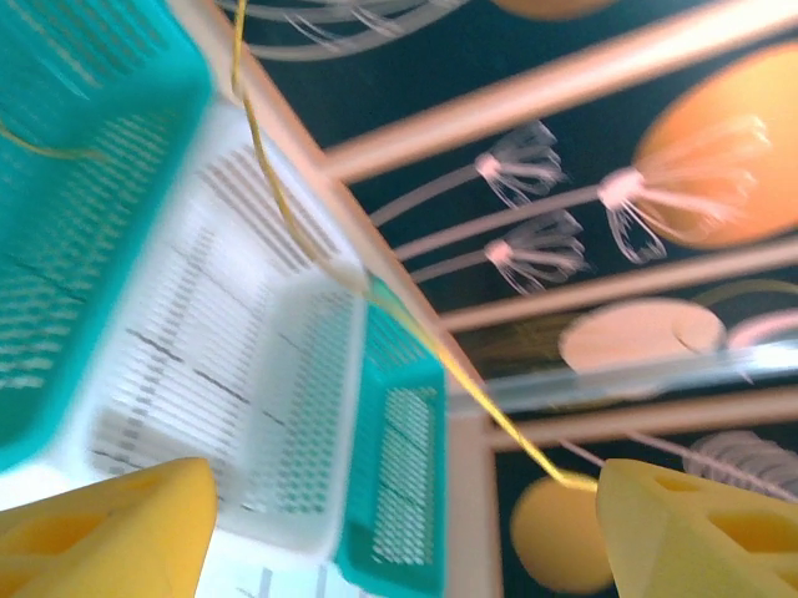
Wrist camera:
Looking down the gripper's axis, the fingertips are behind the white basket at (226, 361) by 0.35 m.
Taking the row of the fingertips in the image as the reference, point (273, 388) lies above it.
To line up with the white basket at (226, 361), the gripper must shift left.
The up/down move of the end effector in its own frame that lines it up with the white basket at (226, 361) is 0.20 m down.
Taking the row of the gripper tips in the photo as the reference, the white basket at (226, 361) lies above it.
